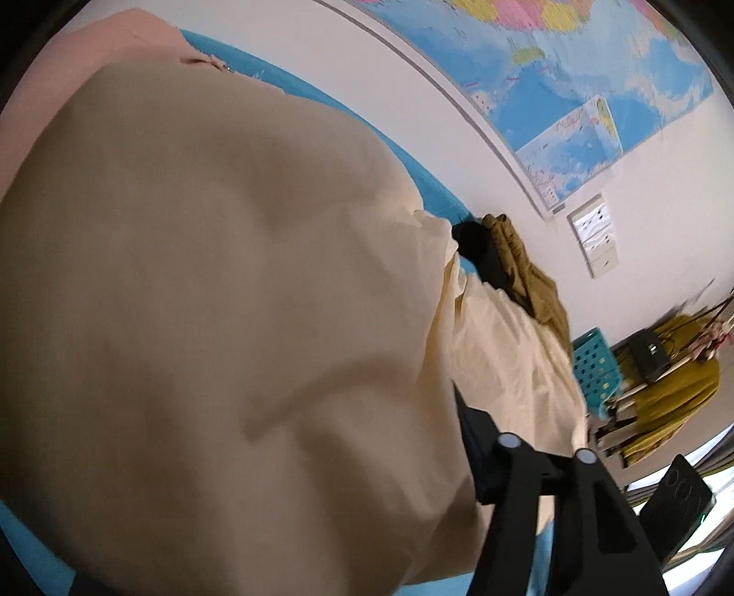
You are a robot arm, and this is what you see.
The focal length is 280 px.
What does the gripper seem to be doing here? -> It seems to be handling a piece of beige cloth, perhaps to fold or move it.
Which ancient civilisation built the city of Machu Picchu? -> The Inca civilisation built Machu Picchu in the 15th century.
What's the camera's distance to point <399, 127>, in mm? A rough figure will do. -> 269 mm
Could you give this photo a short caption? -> Gripper beside beige fabric
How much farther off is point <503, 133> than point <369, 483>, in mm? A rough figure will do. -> 201 mm
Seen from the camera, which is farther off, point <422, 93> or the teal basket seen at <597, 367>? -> the teal basket seen at <597, 367>
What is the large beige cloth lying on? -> It is lying on a blue surface.
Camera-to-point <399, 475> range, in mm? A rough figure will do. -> 66 mm
